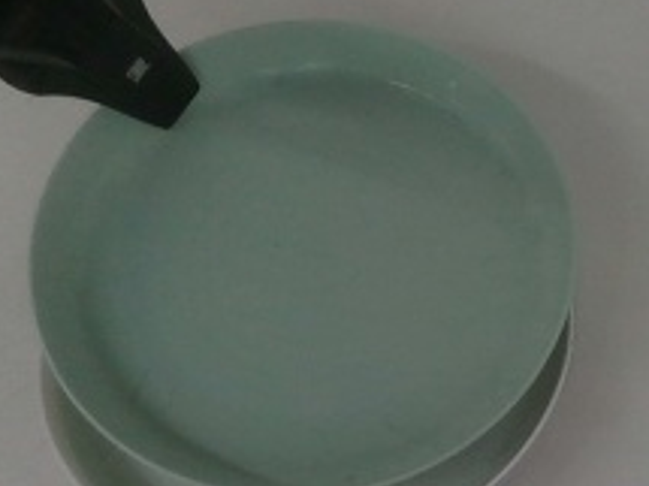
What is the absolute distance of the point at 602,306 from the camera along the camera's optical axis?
484mm

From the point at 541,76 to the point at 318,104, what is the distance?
9.3 centimetres

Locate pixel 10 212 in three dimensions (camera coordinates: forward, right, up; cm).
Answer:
(56.5, -12.4, 1.1)

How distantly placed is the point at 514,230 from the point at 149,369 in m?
0.141

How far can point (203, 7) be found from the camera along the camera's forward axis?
61.9cm

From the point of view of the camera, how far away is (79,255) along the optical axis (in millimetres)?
512

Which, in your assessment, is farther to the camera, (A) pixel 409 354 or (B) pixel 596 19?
(B) pixel 596 19

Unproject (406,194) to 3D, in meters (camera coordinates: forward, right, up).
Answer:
(0.525, 0.031, 0.019)

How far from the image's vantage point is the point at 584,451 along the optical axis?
1.476ft

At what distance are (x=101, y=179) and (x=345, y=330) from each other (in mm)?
109

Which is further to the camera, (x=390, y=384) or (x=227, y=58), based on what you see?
(x=227, y=58)

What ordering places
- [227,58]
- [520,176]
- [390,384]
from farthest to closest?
[227,58], [520,176], [390,384]

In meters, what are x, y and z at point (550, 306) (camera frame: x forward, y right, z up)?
(0.471, 0.079, -0.022)

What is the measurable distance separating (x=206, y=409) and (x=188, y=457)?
2.1 centimetres

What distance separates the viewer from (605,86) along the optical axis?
55.0 cm

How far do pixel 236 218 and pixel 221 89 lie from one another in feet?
0.179

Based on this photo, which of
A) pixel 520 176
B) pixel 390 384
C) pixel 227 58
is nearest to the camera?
pixel 390 384

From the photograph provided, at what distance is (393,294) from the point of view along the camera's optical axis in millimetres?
498

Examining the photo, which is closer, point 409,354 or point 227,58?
point 409,354

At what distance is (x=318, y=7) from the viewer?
607 millimetres

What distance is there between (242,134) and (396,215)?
7.3 centimetres

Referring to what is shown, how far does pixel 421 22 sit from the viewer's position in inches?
23.25

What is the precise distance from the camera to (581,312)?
48.5 cm
